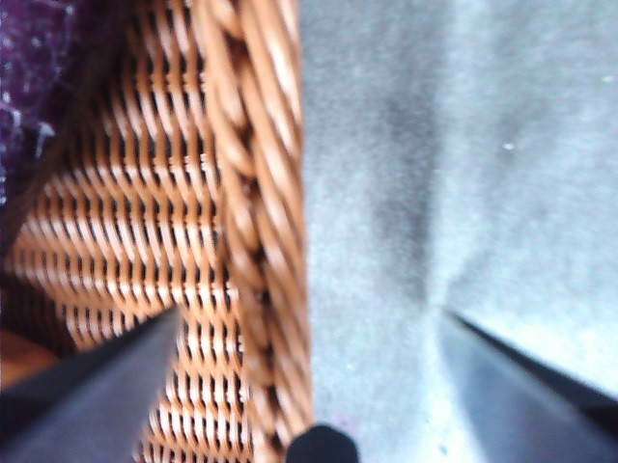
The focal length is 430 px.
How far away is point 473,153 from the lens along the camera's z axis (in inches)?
5.08

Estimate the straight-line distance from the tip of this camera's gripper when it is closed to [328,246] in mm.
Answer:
28

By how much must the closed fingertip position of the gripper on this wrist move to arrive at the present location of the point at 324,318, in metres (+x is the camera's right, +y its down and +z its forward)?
(0.003, 0.007, 0.029)

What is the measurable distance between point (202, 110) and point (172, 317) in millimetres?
67

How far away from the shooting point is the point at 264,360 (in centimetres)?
9.3

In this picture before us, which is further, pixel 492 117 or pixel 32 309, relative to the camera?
pixel 32 309

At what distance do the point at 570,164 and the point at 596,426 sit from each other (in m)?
0.09

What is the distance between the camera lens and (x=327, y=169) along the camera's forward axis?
5.58 inches

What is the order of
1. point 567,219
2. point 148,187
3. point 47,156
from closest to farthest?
point 47,156, point 567,219, point 148,187

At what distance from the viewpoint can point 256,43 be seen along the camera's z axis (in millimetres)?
116

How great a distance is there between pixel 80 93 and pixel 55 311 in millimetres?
117

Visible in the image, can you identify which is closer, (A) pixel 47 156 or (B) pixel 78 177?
(A) pixel 47 156

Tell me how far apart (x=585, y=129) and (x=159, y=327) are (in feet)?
0.40

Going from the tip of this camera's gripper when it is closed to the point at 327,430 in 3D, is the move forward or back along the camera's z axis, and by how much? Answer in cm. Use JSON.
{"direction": "back", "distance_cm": 3.7}

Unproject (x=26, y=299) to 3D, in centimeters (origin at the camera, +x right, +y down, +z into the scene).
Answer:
(-12.4, 3.0, 18.8)

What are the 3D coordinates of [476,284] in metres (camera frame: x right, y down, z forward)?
(0.053, 0.018, 0.144)

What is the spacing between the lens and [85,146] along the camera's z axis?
0.15m

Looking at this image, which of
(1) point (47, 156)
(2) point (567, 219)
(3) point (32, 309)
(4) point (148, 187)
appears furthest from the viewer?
(3) point (32, 309)

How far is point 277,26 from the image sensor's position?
115mm

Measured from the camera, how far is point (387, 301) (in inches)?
6.07

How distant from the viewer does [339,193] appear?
144mm

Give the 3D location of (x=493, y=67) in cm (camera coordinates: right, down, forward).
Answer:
(4.8, -4.5, 11.9)

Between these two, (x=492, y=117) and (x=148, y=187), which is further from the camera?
(x=148, y=187)

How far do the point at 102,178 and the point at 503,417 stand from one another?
14.7 centimetres

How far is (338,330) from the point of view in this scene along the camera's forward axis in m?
0.11

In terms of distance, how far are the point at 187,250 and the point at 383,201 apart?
0.237 feet

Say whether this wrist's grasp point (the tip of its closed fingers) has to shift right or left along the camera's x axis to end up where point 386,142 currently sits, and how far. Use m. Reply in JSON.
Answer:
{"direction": "right", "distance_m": 0.022}
